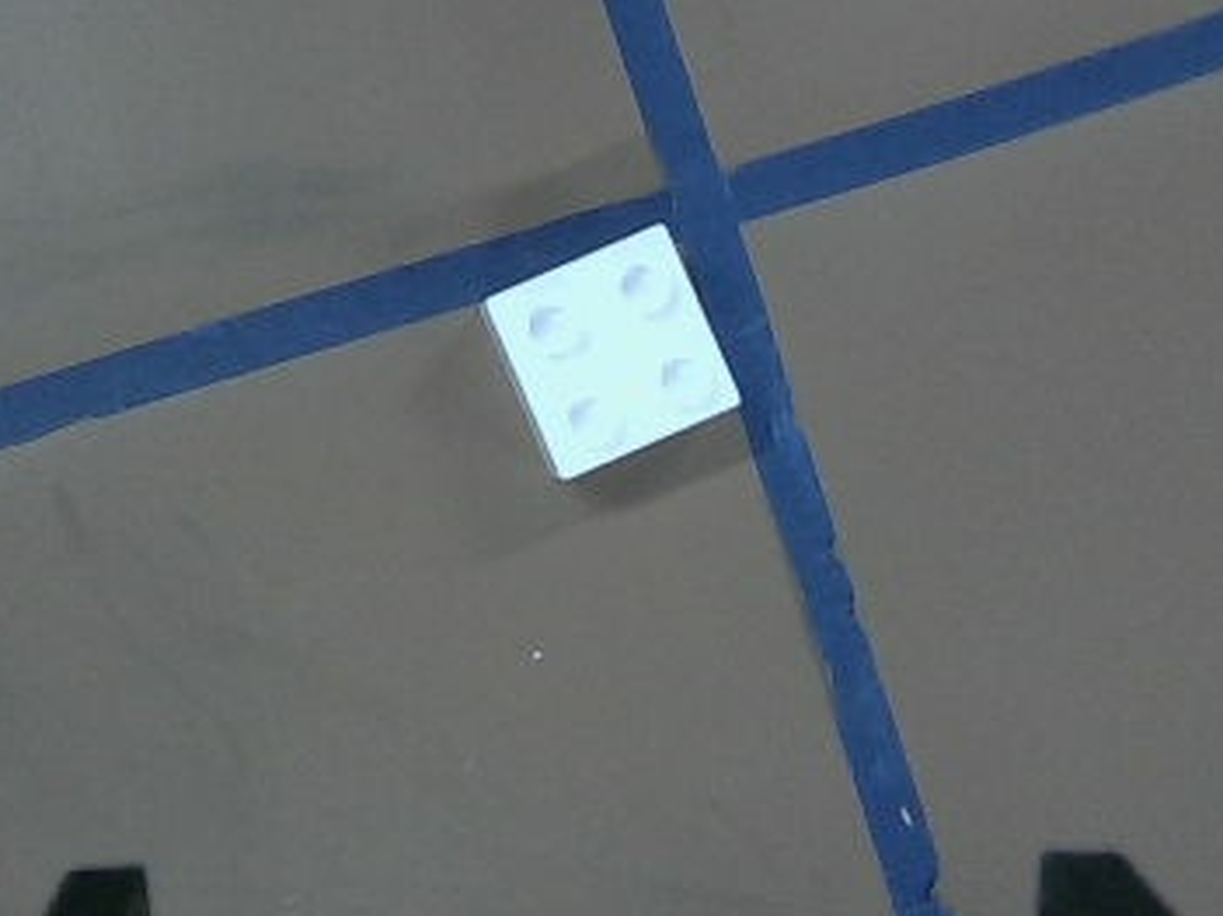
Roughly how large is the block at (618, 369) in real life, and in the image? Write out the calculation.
Real size ≈ 3.1 cm
Edge pixels: (573, 264), (651, 443)
Size in pixels = √((651 − 573)² + (443 − 264)²) = 195 px
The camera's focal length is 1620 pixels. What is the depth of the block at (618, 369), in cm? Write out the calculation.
Depth = focal length × real size / size in pixels = 1620 × 3.1 / 195 = 25.8 cm
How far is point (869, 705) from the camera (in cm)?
27.9
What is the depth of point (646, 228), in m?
0.28
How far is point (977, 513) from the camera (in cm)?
28.1
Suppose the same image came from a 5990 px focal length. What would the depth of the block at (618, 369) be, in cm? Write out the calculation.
Depth = focal length × real size / size in pixels = 5990 × 3.1 / 195 = 95.2 cm
